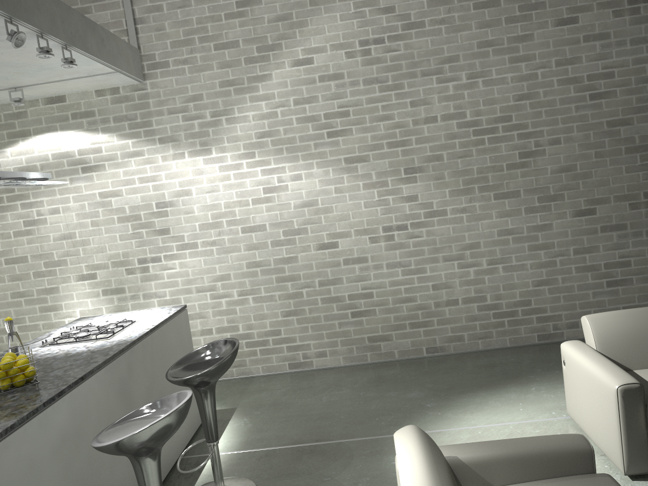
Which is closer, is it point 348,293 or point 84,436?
point 84,436

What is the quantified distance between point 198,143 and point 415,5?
2404mm

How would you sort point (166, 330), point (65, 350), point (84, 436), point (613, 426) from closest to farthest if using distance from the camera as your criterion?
point (84, 436), point (613, 426), point (65, 350), point (166, 330)

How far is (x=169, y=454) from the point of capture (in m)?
3.80

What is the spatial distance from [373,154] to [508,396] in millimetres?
2450

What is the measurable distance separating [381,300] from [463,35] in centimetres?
259

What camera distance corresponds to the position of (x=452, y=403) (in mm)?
4288

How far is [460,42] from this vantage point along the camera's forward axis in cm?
517

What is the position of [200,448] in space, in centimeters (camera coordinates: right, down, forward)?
(-90, 150, 410)

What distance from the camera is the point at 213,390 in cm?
325

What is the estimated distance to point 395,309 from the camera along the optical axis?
17.9ft

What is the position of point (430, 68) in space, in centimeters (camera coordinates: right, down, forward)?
(99, -162, 521)

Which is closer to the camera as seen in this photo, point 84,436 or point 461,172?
point 84,436

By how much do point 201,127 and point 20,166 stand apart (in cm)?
186

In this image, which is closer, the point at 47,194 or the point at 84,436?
the point at 84,436

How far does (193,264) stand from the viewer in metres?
5.53

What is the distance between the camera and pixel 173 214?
5.49 meters

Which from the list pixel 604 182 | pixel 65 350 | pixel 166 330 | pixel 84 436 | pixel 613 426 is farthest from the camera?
pixel 604 182

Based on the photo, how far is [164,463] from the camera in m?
3.69

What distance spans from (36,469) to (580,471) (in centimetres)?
229

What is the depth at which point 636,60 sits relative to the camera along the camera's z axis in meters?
5.09

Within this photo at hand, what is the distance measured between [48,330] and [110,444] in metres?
3.96

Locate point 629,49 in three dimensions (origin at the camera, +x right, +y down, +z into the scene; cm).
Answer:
(277, -176, 509)
